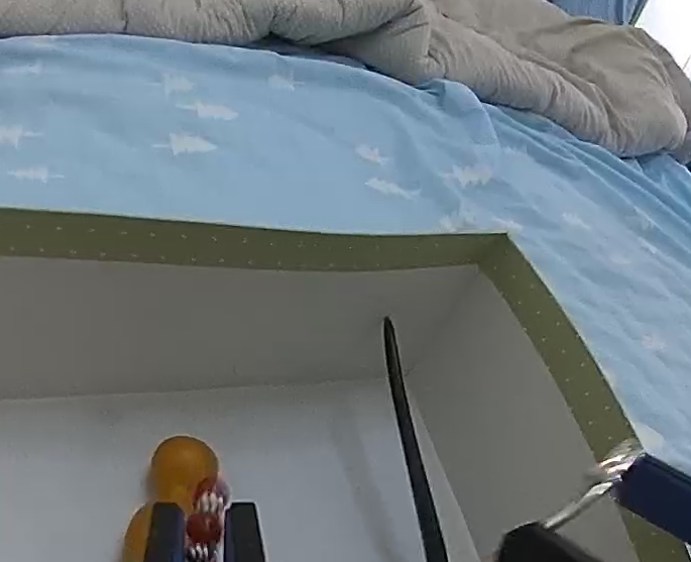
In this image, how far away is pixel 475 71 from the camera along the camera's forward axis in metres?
0.683

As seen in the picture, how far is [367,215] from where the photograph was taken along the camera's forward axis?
44.5cm

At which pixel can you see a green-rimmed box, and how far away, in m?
[208,239], 0.204 m

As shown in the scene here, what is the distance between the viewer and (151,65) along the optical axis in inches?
19.37

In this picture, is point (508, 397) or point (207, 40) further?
point (207, 40)

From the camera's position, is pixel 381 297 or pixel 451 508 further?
pixel 451 508

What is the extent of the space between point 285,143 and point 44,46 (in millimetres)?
223

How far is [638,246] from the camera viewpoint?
62.4 centimetres

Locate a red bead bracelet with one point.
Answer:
[208,529]

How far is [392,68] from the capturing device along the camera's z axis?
649 millimetres

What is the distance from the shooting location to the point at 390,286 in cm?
25.9

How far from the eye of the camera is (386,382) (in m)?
0.324

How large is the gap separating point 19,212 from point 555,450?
0.221 metres

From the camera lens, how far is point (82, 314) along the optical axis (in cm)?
21.0

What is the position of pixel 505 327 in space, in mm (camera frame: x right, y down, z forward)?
(72, 19, 272)

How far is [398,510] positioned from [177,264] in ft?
0.511

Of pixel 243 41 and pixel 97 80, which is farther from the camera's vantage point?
pixel 243 41

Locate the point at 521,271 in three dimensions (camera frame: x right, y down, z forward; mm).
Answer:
(77, -5, 264)
